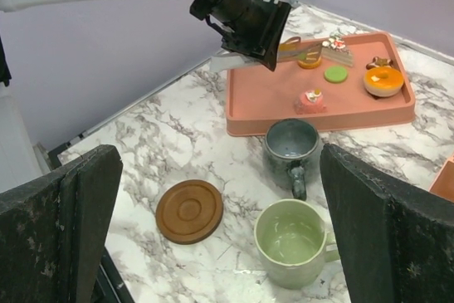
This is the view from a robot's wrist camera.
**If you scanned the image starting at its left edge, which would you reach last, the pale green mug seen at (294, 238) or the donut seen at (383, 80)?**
The donut.

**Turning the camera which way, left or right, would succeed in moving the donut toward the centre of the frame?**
Right.

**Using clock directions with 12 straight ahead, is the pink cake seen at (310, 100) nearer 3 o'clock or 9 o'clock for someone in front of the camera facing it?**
9 o'clock.

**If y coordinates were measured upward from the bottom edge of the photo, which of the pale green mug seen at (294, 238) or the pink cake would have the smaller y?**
The pale green mug.

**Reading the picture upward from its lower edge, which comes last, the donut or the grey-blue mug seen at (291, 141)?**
The donut.

